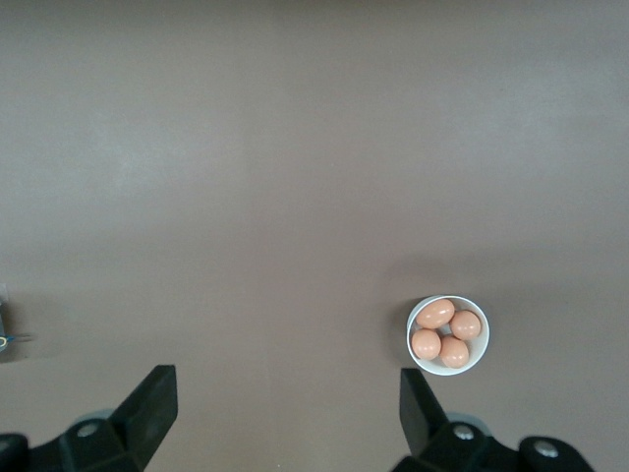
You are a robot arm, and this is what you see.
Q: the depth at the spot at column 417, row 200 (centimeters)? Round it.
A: around 56 cm
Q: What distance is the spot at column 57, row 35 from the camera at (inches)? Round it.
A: around 20 in
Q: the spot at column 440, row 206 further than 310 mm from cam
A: yes
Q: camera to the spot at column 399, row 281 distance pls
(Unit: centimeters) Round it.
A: around 57 cm
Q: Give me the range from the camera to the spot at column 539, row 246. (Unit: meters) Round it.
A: around 0.57 m
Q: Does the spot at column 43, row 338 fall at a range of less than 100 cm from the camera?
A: yes
